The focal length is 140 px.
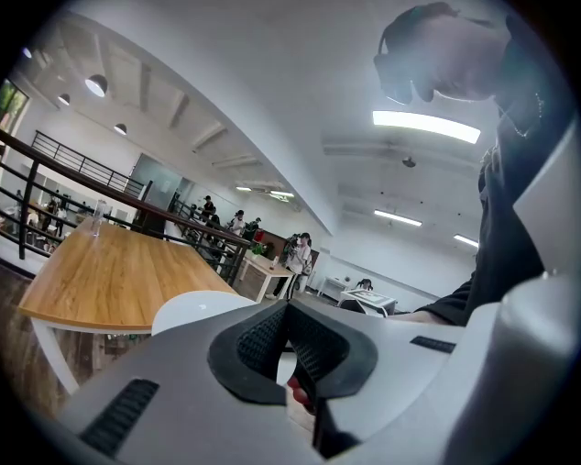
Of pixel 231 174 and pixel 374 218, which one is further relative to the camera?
pixel 231 174

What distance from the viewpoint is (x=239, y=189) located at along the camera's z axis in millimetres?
6092

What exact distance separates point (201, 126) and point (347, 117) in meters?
4.36

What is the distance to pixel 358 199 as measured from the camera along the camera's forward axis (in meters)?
3.61

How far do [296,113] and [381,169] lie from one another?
1.98 meters

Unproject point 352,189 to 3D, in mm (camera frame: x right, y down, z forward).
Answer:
(1714, -1194, 3556)

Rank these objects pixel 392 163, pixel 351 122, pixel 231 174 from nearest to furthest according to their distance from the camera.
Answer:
pixel 351 122, pixel 392 163, pixel 231 174

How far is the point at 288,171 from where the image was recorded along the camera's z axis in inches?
78.37

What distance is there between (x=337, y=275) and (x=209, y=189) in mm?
6596

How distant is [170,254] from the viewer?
80.5cm

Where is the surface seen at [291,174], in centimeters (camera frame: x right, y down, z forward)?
(2.3, -90.9, 207.3)

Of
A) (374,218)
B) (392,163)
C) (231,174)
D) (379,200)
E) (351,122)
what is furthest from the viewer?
(231,174)

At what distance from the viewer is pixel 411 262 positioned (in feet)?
10.86

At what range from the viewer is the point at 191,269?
0.79m

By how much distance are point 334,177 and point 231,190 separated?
4830 millimetres

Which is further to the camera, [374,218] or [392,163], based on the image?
[374,218]

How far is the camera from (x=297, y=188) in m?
2.27

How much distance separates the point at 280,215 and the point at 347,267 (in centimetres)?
330.0

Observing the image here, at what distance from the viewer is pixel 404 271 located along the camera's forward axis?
335.4 cm

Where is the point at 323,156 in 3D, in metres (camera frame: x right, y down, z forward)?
(0.714, -1.620, 2.680)

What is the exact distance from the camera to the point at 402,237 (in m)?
3.60

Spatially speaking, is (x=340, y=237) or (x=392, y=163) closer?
(x=392, y=163)

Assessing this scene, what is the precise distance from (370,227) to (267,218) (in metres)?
4.07
